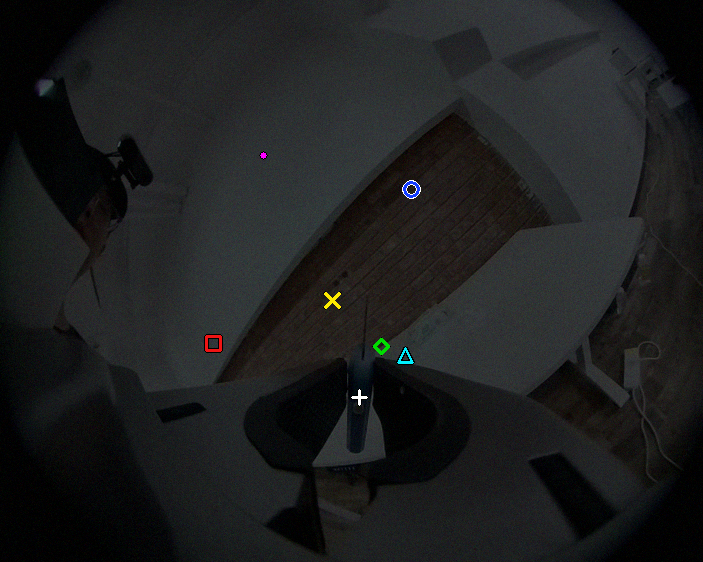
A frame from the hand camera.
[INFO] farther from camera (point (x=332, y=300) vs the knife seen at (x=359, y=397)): Point (x=332, y=300).
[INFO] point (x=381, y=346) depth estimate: 34 in.
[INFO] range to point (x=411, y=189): 28 in.
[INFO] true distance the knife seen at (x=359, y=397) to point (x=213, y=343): 69 in.
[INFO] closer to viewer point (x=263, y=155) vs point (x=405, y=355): Point (x=405, y=355).
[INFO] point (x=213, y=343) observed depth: 46 in.
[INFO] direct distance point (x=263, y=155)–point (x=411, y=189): 33 in.
